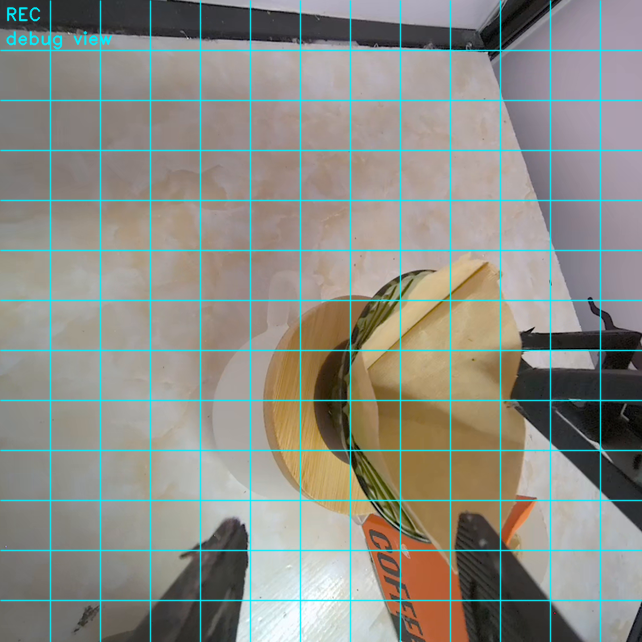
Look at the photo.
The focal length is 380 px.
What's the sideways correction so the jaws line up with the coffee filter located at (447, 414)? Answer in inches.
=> 1.7 inches right
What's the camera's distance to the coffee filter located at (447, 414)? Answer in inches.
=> approx. 6.3 inches
